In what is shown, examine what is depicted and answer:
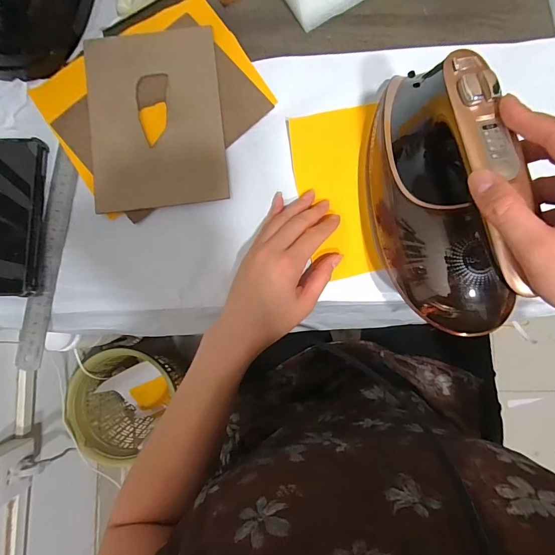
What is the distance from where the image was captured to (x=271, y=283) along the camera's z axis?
291 millimetres

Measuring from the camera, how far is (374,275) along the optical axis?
353mm

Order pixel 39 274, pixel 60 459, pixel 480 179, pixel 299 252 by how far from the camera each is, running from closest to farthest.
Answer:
pixel 480 179, pixel 299 252, pixel 39 274, pixel 60 459

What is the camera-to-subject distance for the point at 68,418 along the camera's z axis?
2.623ft

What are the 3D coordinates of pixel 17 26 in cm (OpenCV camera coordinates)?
(-25.7, -24.8, 34.3)

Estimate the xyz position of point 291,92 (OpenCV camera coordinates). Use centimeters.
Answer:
(1.5, -19.7, 36.9)

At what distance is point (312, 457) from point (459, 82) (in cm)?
28.4

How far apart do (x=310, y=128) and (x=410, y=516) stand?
0.34 m

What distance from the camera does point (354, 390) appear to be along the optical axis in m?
0.43

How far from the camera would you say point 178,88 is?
373 mm

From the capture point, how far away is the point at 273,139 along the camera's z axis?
0.37 m

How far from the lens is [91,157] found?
36.9 centimetres

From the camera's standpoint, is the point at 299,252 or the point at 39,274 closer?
the point at 299,252

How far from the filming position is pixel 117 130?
1.220 ft

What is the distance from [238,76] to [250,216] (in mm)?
155

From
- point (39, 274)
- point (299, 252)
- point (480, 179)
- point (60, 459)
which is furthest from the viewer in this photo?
point (60, 459)

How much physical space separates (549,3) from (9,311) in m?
0.69

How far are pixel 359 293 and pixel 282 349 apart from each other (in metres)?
0.14

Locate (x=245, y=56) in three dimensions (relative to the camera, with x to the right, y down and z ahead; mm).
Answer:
(-34, -238, 373)

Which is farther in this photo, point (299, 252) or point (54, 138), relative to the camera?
point (54, 138)

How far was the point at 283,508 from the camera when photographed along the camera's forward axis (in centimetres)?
22.0

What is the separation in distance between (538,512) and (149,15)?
546mm

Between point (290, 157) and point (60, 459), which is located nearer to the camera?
point (290, 157)
